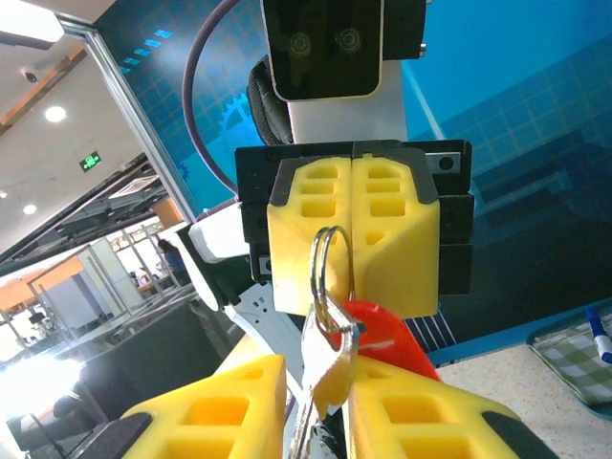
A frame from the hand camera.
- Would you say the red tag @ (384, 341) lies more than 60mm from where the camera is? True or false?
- True.
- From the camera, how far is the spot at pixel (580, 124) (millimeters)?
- 599mm.
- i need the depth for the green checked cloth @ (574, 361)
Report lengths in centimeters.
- 54.5cm.
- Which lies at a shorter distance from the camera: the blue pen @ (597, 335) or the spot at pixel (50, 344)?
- The blue pen @ (597, 335).
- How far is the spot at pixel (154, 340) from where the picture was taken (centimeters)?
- 315.9cm.
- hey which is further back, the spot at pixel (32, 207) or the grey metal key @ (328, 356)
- The spot at pixel (32, 207).
